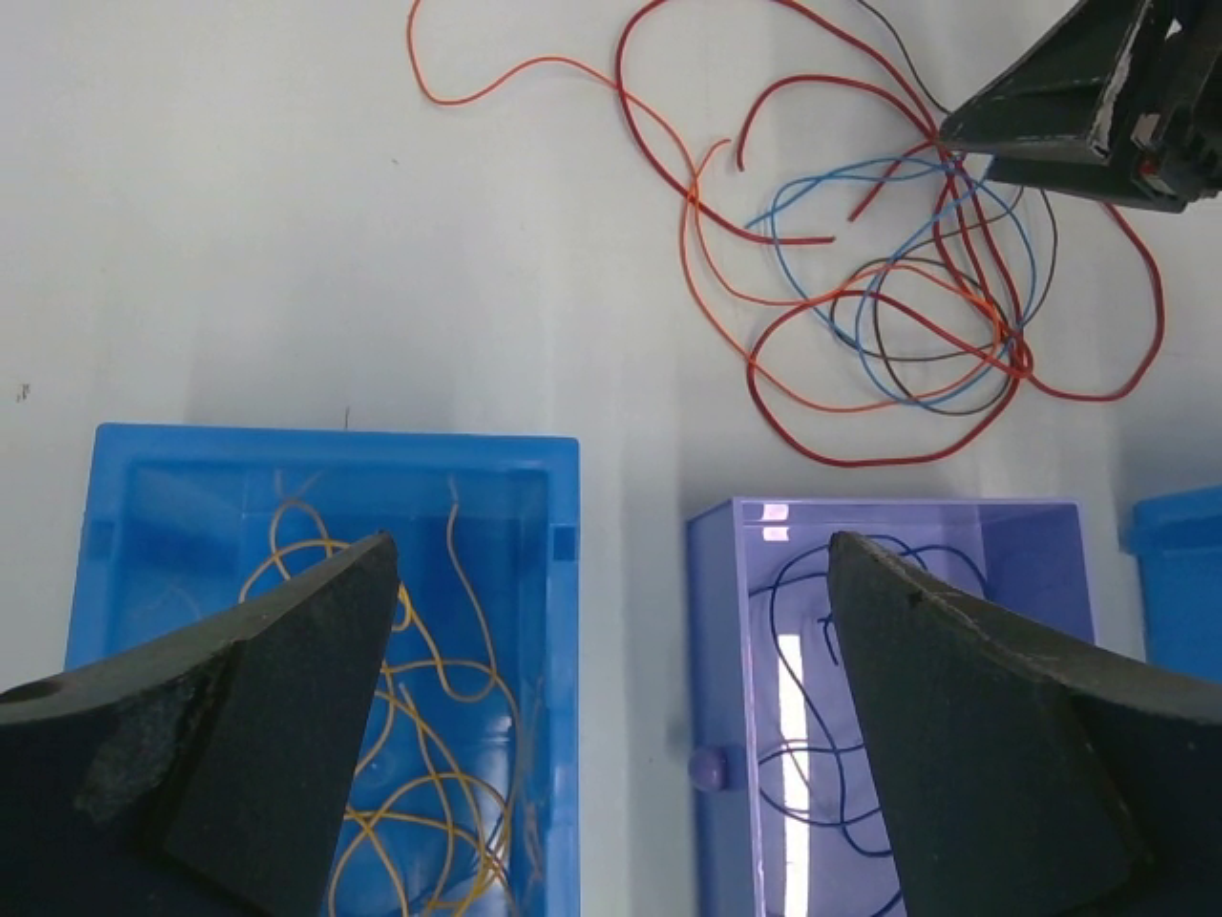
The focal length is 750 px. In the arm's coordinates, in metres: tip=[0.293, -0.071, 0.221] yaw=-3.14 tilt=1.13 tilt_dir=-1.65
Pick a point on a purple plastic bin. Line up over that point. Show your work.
Purple plastic bin: pixel (1012, 553)
Spot straight below the gripper: (558, 590)
Gap right in the image ≈ 0.238 m
Gap up in the image ≈ 0.028 m
Image right, in the arm's axes = (cos(yaw), sin(yaw)) = (cos(-3.14), sin(-3.14)) = (-1.000, -0.002)
Image up, in the arm's axes = (-sin(yaw), cos(yaw)) = (0.002, -1.000)
Move = gap right · image right + gap up · image up = 0.238 · (-1.000, -0.002) + 0.028 · (0.002, -1.000) = (-0.238, -0.028) m
Target = tip + move = (0.293, -0.071) + (-0.238, -0.028) = (0.055, -0.099) m
Length of the move = √((-0.238)² + (-0.028)²) = 0.240 m
Lined up before the move (within 0.02 m)? 0.240 ≥ 0.02, so no
